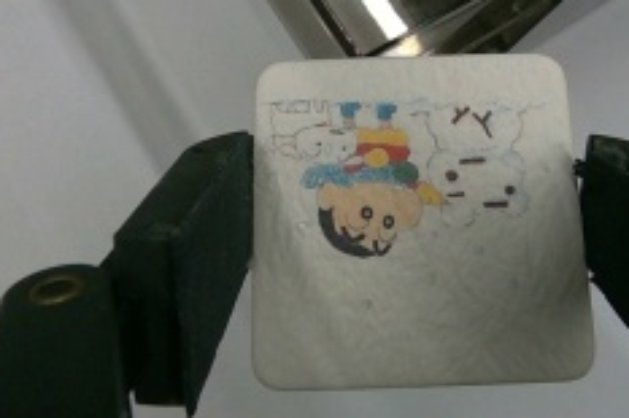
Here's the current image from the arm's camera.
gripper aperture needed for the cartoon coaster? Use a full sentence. The width across the cartoon coaster works out to 5.1 centimetres.
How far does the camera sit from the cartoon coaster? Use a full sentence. The z-distance from the camera to the cartoon coaster is 8.9 centimetres.
